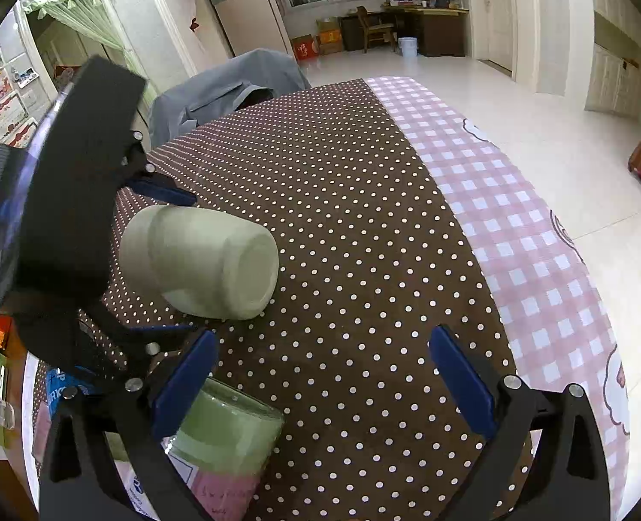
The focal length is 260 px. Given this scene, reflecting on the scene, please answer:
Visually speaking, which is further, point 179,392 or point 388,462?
point 388,462

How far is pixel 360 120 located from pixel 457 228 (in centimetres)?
19.9

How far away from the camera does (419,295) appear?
157mm

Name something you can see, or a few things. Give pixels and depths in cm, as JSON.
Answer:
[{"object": "pink checked cloth", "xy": [527, 255], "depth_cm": 14.9}, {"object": "brown polka-dot cloth", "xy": [343, 203], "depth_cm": 21.8}, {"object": "green-lidded jar", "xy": [225, 435], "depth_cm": 8.9}, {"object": "grey-draped chair", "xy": [227, 92], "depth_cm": 59.1}]

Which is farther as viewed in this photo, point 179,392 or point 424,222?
point 424,222

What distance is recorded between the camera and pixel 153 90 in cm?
143.7

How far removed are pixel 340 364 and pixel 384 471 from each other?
69 millimetres

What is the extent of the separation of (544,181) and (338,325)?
5.160 feet

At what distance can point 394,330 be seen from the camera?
14.9 cm

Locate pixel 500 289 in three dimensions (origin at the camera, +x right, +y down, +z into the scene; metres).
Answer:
(0.118, 0.020, 0.143)

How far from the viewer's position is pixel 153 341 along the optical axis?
131 millimetres

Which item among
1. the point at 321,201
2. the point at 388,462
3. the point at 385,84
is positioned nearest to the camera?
the point at 388,462

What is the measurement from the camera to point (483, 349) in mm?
127

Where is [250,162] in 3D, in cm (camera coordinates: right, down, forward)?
(-8.6, -12.0, 30.1)

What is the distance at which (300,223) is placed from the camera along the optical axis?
217 mm

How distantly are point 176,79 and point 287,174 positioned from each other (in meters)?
2.12

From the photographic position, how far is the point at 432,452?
0.10 m

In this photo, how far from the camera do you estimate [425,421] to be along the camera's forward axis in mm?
115
